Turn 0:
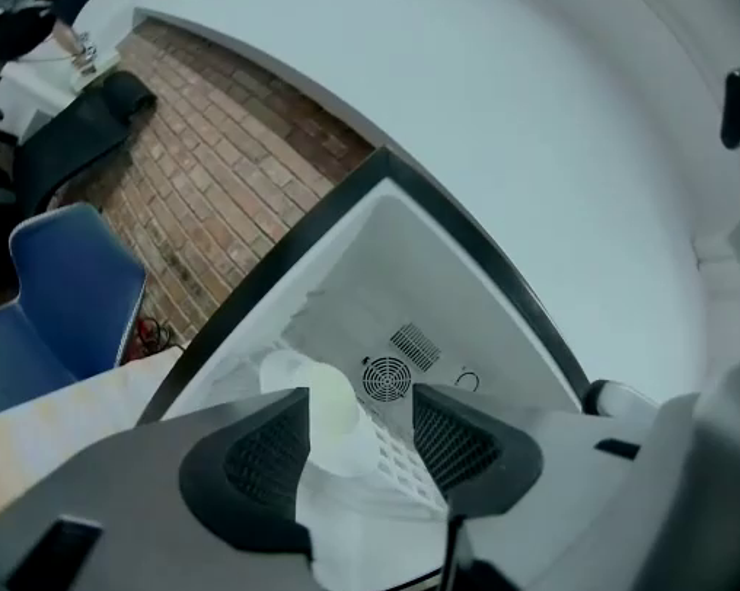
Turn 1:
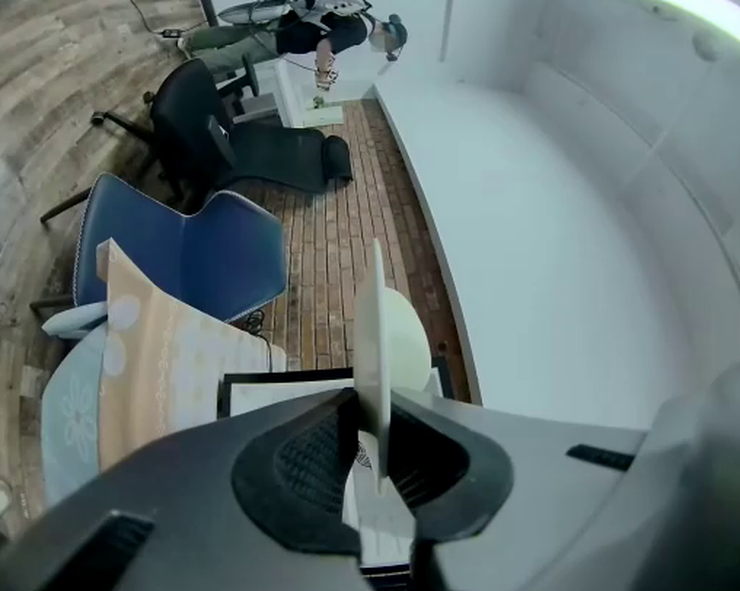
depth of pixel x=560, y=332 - 693 mm
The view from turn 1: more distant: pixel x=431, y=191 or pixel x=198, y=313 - pixel x=431, y=191
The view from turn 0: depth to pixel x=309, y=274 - 168 mm
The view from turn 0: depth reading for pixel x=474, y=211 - 439 mm
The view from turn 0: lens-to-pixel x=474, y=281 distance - 160 mm
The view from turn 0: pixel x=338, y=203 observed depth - 146 mm
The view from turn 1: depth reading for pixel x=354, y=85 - 1515 mm
